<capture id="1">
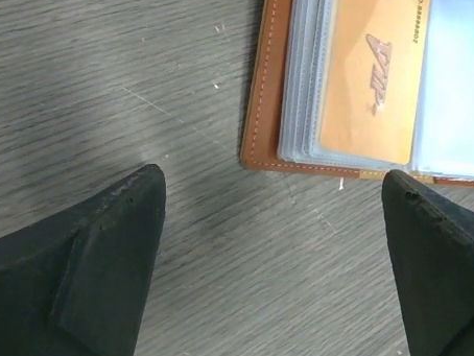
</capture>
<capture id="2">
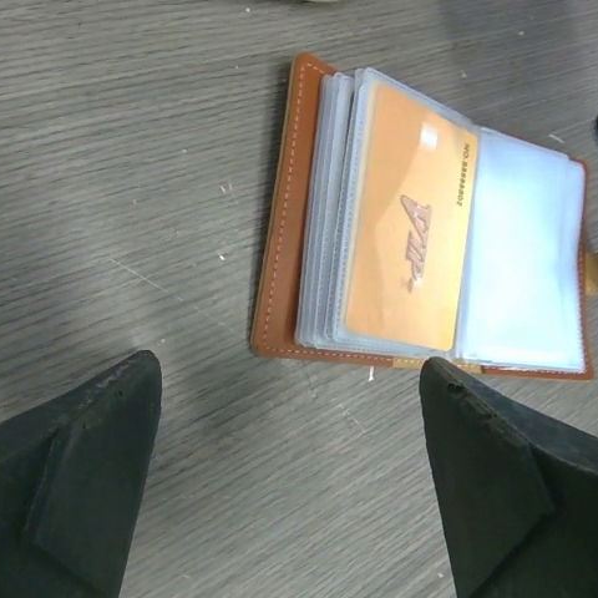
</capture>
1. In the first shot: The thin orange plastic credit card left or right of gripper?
right
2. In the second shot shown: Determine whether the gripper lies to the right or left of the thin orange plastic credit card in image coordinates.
left
